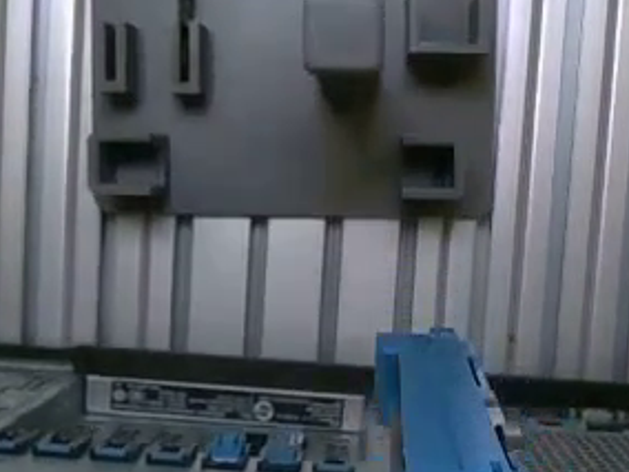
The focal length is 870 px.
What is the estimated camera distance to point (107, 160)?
0.430 m

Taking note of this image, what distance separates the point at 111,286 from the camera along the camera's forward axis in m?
0.467

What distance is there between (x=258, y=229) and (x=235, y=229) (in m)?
0.012

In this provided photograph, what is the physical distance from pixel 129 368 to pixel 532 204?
226 millimetres

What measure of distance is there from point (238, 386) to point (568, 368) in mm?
176

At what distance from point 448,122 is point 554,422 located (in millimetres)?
161

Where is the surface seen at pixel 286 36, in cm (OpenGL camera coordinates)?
(-1.4, 10.2, -45.1)

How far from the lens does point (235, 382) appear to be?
44.9cm

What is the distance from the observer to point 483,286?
1.498 feet

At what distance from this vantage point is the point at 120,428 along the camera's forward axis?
16.79 inches

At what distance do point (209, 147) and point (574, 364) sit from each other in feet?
0.738

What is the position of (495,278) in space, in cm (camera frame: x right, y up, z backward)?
(9.6, -2.2, -45.6)

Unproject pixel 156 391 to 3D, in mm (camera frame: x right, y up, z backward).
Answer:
(-81, -80, -450)

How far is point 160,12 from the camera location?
0.453m

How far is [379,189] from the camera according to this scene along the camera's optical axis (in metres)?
0.452

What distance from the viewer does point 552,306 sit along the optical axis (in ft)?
1.492

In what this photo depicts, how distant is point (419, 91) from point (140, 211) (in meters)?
0.158

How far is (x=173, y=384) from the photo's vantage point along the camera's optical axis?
450mm
